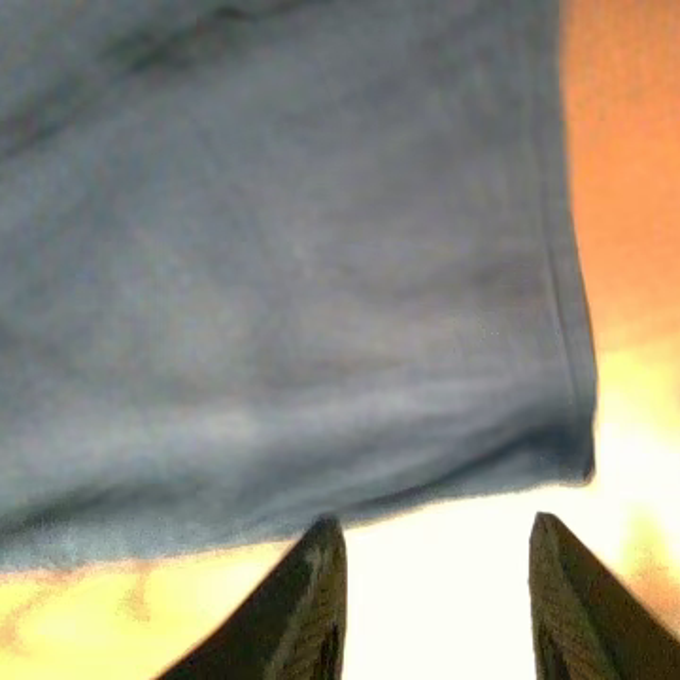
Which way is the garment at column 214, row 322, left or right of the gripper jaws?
left
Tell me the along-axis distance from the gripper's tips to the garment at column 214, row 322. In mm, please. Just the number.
203
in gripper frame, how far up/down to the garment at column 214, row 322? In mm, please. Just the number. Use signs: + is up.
-47
